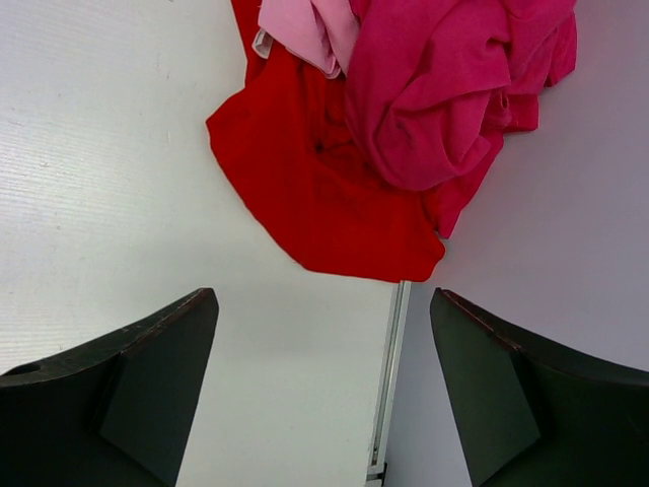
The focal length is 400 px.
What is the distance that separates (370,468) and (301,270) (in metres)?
0.26

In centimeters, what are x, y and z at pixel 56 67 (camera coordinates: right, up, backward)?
(-21.0, 13.8, -31.3)

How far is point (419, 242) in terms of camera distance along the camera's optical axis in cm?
46.2

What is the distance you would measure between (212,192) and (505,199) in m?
0.30

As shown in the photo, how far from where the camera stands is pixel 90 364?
0.256ft

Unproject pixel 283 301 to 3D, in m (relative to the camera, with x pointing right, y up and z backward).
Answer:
(-0.038, -0.061, -0.405)

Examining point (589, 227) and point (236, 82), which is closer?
point (589, 227)

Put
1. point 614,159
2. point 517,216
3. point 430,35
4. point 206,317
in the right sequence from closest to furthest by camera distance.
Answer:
1. point 206,317
2. point 430,35
3. point 614,159
4. point 517,216

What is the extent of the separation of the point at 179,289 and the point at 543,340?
1.065ft

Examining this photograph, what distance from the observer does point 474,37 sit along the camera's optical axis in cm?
28.6

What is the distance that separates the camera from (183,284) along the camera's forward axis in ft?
1.19

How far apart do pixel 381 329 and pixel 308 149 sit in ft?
0.74

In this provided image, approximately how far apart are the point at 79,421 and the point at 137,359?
21 mm

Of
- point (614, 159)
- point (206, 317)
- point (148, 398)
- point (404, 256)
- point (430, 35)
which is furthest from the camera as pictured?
point (404, 256)

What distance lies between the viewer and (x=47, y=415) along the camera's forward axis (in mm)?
60

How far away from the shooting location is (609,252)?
0.32 m

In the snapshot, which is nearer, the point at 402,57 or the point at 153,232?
the point at 402,57

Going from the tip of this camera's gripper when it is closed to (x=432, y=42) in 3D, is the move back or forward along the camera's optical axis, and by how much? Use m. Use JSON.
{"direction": "forward", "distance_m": 0.144}

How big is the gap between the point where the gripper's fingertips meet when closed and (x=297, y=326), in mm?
273

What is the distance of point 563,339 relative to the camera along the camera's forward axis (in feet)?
1.14

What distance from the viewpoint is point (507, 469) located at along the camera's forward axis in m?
0.09

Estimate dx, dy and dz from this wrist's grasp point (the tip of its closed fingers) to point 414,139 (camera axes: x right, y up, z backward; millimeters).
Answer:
(79, 108, -190)

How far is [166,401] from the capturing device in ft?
0.34

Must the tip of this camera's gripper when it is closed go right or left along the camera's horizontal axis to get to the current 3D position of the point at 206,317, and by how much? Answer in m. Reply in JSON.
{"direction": "left", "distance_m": 0.040}

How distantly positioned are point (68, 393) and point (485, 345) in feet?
0.29

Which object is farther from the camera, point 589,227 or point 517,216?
point 517,216

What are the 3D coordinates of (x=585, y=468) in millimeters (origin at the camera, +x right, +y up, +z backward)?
(42, -36, -62)
